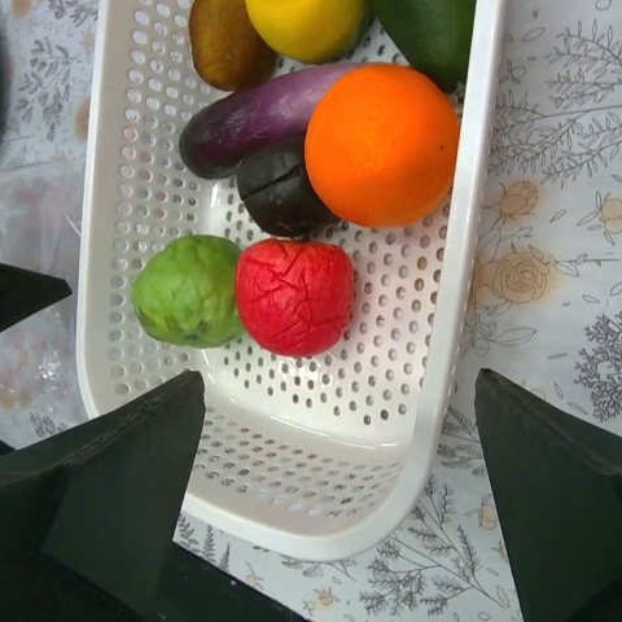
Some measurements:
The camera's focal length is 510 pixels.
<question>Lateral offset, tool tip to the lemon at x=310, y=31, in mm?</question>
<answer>17 millimetres to the left.</answer>
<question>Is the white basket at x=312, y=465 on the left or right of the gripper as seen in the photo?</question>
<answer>Left.</answer>
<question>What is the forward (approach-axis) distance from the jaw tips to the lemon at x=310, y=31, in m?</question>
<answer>~0.204 metres.</answer>
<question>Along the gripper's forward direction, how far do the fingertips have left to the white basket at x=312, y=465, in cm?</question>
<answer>~4.2 centimetres.</answer>
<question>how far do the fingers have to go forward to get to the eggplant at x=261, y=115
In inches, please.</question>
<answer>~7.5 inches.</answer>
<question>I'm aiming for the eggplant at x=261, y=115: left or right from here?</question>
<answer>Left.</answer>
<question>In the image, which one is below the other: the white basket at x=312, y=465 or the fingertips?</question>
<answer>The white basket at x=312, y=465.</answer>
